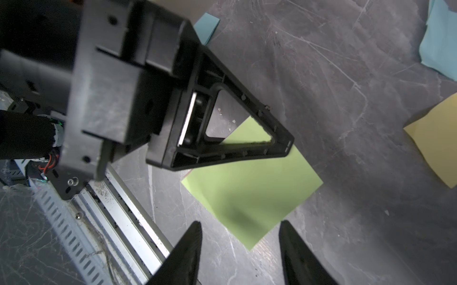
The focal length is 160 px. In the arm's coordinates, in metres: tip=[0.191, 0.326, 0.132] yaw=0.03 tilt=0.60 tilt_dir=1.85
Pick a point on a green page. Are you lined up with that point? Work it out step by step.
Green page: pixel (250, 192)
Spot straight below the gripper: (240, 216)
Offset right in the image ≈ 0.008 m
Offset up in the image ≈ 0.017 m
Image right, in the arm's axes = (cos(yaw), sin(yaw)) = (cos(0.03), sin(0.03)) = (1.000, 0.030)
Image up, in the arm's axes = (-sin(yaw), cos(yaw)) = (-0.030, 1.000)
Move = offset right × image right + offset up × image up = 0.008 × (1.000, 0.030) + 0.017 × (-0.030, 1.000) = (0.007, 0.017) m
Target = tip + move = (0.191, 0.326) + (0.007, 0.017) = (0.198, 0.343) m
Distance to move = √(0.007² + 0.017²) = 0.018 m
Lined up (within 0.02 m)? 0.018 < 0.02, so yes
